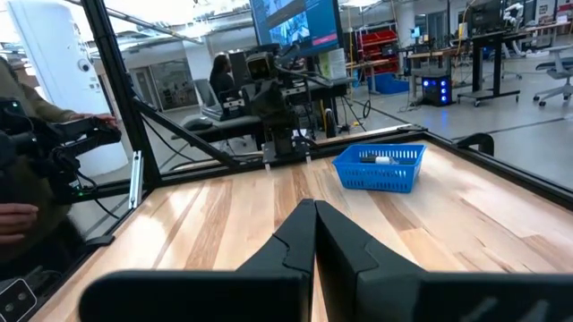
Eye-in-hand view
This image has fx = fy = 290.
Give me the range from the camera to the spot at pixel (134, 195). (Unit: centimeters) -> 68 centimeters, roughly.
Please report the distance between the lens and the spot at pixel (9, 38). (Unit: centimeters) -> It's about 335 centimeters away.
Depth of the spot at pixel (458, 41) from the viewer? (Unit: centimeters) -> It's about 388 centimeters away.
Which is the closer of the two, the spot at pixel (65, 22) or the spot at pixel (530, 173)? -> The spot at pixel (530, 173) is closest.
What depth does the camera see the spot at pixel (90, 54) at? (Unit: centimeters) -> It's 382 centimeters away.
